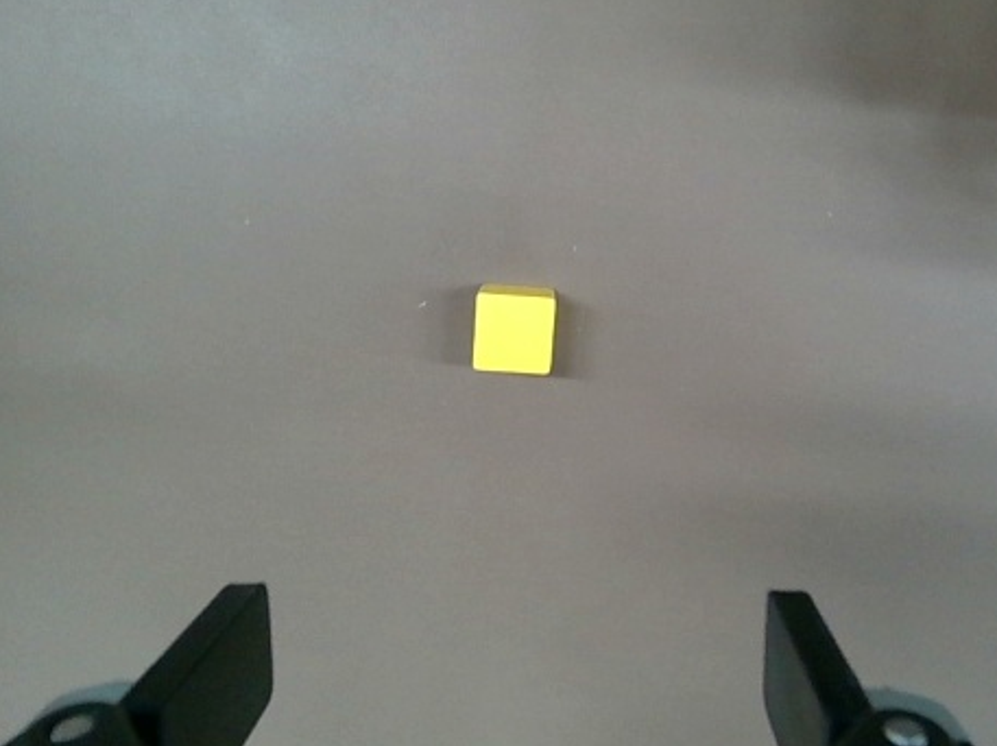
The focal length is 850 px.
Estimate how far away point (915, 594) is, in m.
0.612
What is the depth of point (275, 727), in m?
0.624
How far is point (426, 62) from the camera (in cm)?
55.7
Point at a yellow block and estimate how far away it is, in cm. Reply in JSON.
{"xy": [515, 317], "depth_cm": 53.4}
